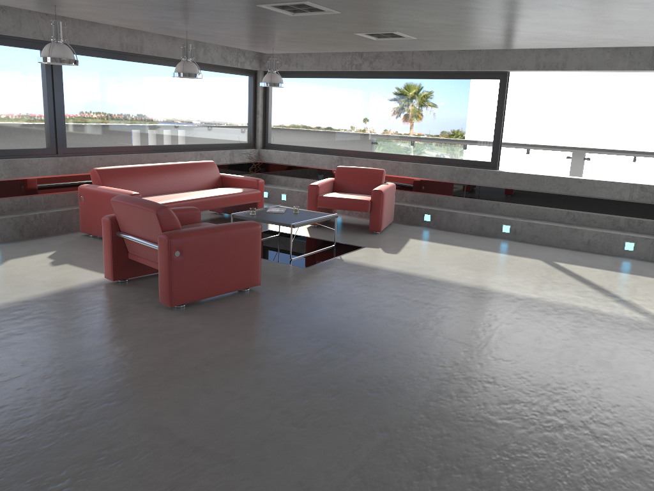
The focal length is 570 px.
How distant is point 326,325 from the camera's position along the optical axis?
4.69 m

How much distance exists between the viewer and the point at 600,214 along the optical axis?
8143mm

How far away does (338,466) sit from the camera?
2818 millimetres

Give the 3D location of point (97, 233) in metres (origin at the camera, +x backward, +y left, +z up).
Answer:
(-7.25, 2.94, 0.15)

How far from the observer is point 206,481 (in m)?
2.66

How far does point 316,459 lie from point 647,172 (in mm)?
9279

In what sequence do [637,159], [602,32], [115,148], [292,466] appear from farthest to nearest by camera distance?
[637,159]
[115,148]
[602,32]
[292,466]

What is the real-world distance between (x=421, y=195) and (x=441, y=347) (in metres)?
5.51

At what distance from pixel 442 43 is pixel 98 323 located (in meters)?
5.32

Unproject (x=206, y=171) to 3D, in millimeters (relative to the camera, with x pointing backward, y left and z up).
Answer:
(-8928, 1898, 1173)

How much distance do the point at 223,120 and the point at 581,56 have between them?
6.05 metres

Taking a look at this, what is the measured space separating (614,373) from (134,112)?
296 inches

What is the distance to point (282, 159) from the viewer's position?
36.0 feet

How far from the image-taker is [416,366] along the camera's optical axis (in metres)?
3.99

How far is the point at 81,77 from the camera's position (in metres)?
7.93

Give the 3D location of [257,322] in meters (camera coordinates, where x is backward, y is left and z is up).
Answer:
(-4.68, 0.58, -0.64)

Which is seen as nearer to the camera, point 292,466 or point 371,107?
point 292,466

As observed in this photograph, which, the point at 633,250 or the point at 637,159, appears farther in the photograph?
the point at 637,159

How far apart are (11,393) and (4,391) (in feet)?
0.17

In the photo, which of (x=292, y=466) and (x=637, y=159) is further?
(x=637, y=159)

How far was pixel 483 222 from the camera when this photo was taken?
8678 millimetres

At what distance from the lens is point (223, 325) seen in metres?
4.60

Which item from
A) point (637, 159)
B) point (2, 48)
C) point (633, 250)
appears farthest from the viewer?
point (637, 159)
